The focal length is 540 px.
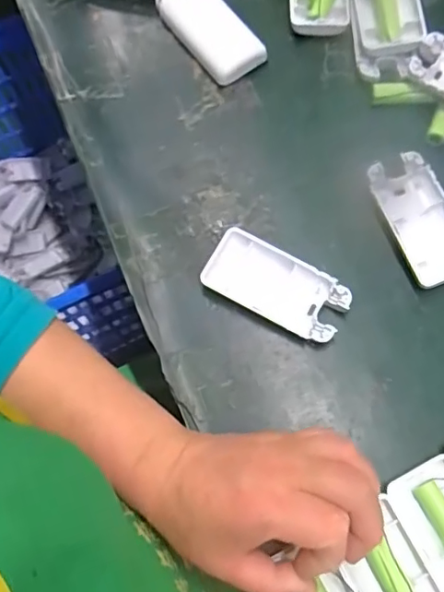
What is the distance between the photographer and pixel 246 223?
38.1 centimetres

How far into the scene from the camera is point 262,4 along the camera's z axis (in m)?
0.433

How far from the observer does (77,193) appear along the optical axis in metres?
1.103

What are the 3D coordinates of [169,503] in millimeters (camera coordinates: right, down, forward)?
(-27, 107, 274)

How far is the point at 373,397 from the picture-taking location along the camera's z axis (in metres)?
0.340

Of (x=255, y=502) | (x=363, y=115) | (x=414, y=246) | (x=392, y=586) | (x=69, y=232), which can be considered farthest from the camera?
(x=69, y=232)

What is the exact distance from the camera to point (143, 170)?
400 mm

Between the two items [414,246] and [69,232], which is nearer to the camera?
[414,246]

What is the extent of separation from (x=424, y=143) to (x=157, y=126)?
0.190 meters

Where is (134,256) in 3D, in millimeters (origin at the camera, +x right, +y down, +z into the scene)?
(-59, -26, 379)

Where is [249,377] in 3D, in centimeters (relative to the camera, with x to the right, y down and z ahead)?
(1.8, 5.4, 35.0)

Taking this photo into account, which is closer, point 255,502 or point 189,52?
point 255,502

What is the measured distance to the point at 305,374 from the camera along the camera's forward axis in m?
0.349

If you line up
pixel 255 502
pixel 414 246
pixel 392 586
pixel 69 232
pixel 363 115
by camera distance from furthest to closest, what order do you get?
1. pixel 69 232
2. pixel 363 115
3. pixel 414 246
4. pixel 392 586
5. pixel 255 502

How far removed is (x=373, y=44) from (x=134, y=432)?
31.5 cm

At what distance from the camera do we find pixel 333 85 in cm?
41.6

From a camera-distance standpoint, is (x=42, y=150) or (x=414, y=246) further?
(x=42, y=150)

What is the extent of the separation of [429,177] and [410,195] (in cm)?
1.8

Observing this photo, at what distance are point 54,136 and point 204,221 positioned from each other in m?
0.813

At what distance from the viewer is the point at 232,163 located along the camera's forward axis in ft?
1.307

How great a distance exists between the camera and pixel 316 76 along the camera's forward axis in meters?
0.418

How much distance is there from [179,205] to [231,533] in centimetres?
22.6

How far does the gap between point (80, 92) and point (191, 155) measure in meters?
0.099
